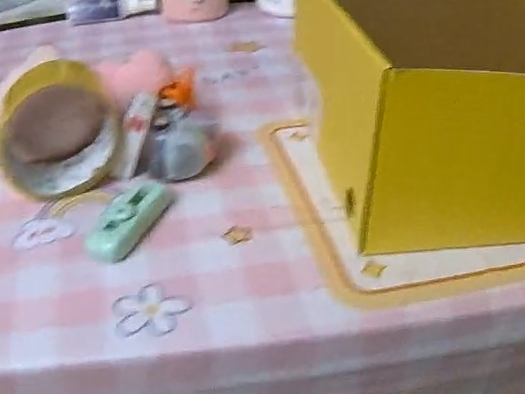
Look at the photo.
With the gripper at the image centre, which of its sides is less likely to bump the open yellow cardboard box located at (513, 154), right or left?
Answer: Left
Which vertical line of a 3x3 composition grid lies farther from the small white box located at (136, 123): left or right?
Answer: Right
